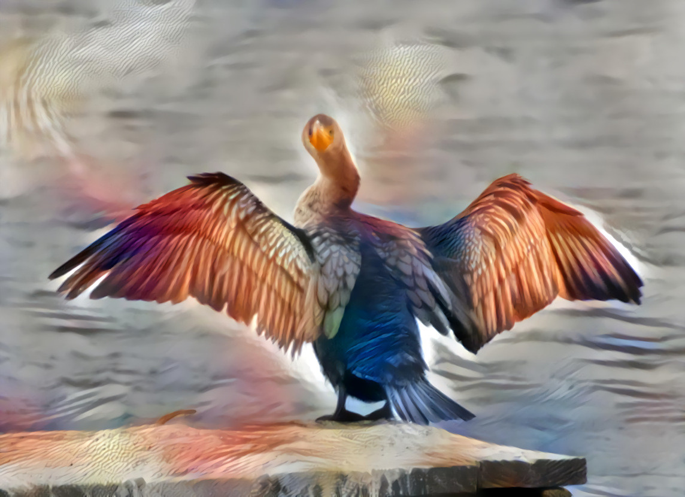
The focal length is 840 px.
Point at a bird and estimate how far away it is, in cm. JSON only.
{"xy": [357, 270], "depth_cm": 156.0}
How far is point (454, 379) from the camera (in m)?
1.560
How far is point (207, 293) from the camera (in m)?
1.542
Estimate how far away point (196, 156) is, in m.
1.604
